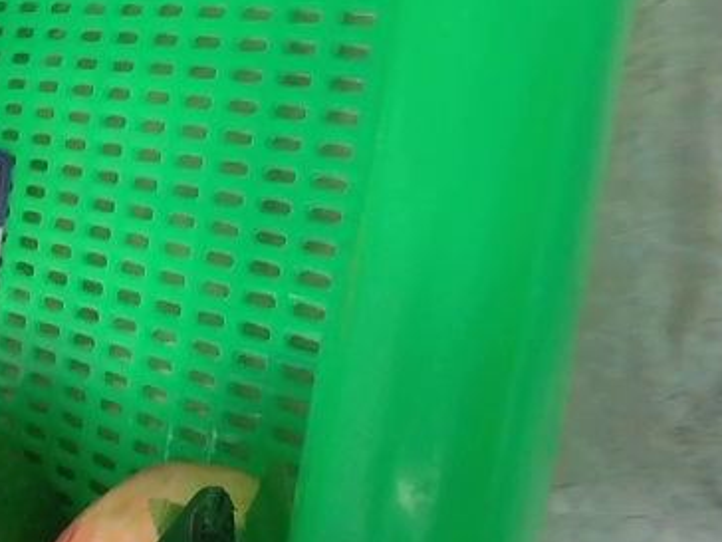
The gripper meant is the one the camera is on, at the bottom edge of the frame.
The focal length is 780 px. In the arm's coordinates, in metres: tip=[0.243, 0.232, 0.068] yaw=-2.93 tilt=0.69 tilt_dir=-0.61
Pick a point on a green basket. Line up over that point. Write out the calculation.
Green basket: at (282, 24)
Spot straight below the gripper: (467, 439)
Offset right in the picture ≈ -0.036 m
Offset up in the picture ≈ 0.083 m
Picture right, in the arm's axes = (cos(yaw), sin(yaw)) = (cos(-2.93), sin(-2.93)) = (-0.978, -0.210)
Picture up, in the arm's axes = (-sin(yaw), cos(yaw)) = (0.210, -0.978)
Move = offset right × picture right + offset up × picture up = -0.036 × (-0.978, -0.210) + 0.083 × (0.210, -0.978) = (0.053, -0.074) m
Target = tip + move = (0.243, 0.232) + (0.053, -0.074) = (0.296, 0.158) m
Length of the move = √(0.053² + (-0.074)²) = 0.091 m
Already lined up (within 0.02 m)? 0.091 ≥ 0.02, so no
